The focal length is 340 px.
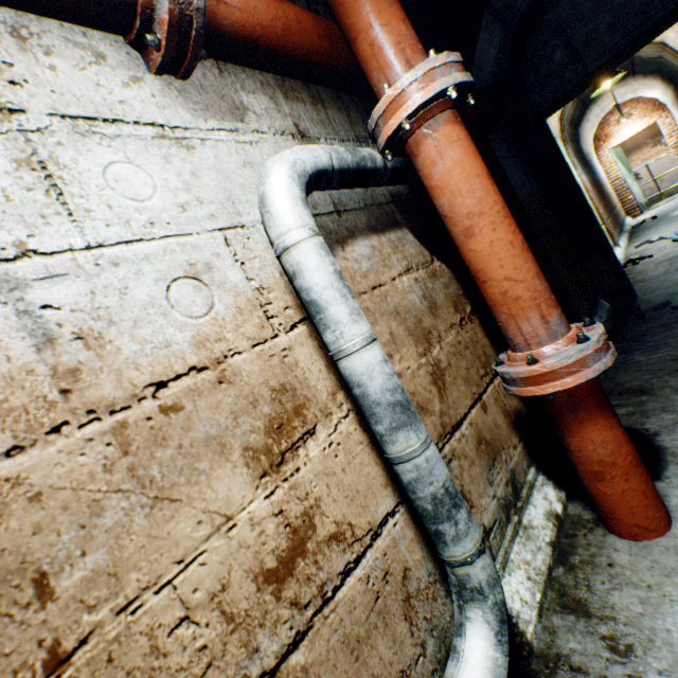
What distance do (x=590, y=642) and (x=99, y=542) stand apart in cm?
137

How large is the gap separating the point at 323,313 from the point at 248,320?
0.21 meters

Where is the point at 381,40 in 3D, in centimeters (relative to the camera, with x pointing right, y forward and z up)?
(15, 118, 104)

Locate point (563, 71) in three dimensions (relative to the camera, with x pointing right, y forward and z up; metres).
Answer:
(2.18, 3.30, 2.61)

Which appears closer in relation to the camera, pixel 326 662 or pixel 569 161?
pixel 326 662

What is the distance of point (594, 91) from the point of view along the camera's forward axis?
16.9 feet

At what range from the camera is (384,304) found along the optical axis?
133cm

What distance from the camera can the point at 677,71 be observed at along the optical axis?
226 inches

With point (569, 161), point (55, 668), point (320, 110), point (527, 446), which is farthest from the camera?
point (569, 161)

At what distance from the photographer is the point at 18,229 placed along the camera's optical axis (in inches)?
26.3

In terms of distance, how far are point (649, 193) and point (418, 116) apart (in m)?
17.3

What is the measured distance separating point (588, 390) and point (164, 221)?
145 cm

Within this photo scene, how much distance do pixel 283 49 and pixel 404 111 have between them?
19.8 inches

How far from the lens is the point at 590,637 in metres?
1.03

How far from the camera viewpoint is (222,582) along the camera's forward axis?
2.26 ft

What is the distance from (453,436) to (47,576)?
121cm

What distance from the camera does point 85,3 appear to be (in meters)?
0.80

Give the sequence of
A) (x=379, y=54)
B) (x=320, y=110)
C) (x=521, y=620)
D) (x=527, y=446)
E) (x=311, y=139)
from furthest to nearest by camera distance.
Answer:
(x=527, y=446) > (x=320, y=110) > (x=311, y=139) > (x=379, y=54) > (x=521, y=620)

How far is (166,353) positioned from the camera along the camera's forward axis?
0.77 meters

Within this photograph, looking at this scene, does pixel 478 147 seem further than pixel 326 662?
Yes

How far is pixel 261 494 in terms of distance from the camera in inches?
31.3

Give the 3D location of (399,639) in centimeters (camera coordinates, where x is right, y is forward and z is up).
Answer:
(16, 90, -80)

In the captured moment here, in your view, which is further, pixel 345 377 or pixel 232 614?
pixel 345 377
